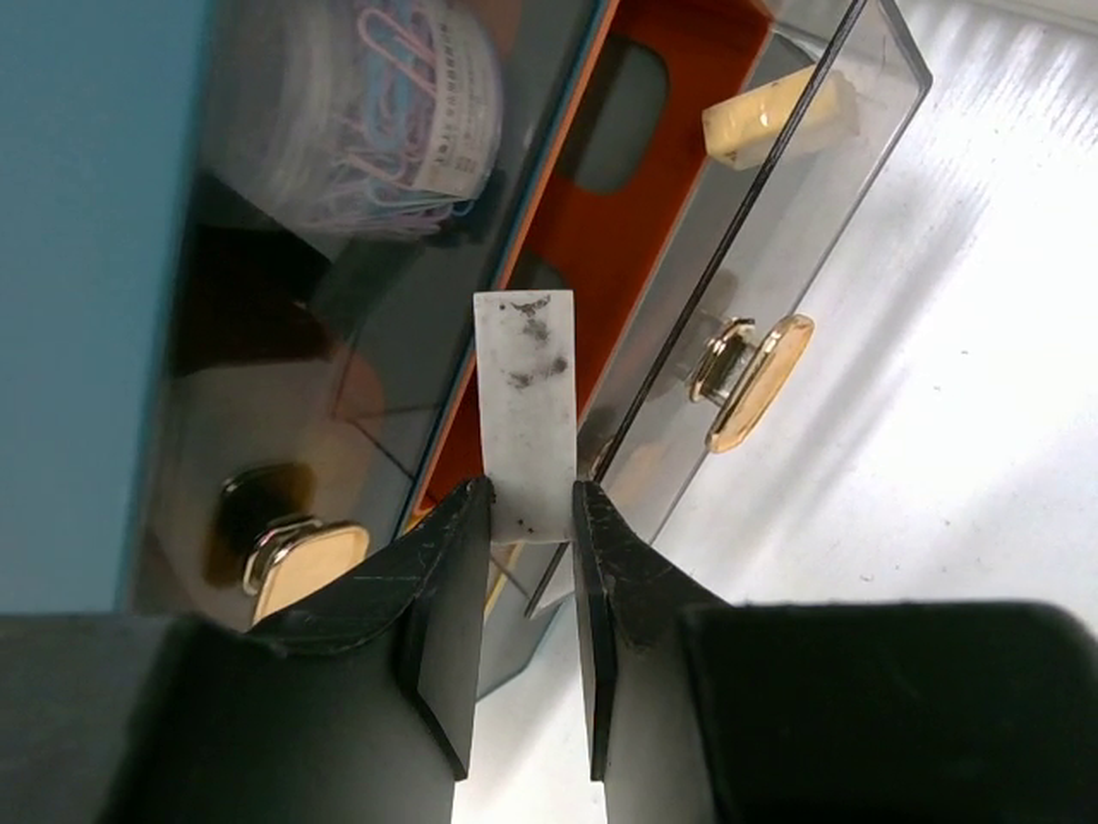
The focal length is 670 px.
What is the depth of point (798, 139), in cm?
12.6
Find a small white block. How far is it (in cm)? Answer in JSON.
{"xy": [524, 327], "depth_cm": 13.2}
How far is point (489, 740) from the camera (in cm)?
42.0
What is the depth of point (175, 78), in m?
0.096
